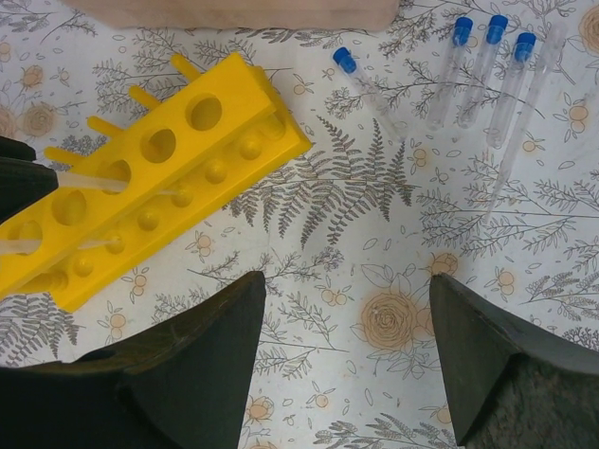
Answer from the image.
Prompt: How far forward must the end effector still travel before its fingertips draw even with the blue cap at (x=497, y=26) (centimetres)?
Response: approximately 22 centimetres

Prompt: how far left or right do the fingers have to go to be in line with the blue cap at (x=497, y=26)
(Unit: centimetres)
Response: 11 centimetres right

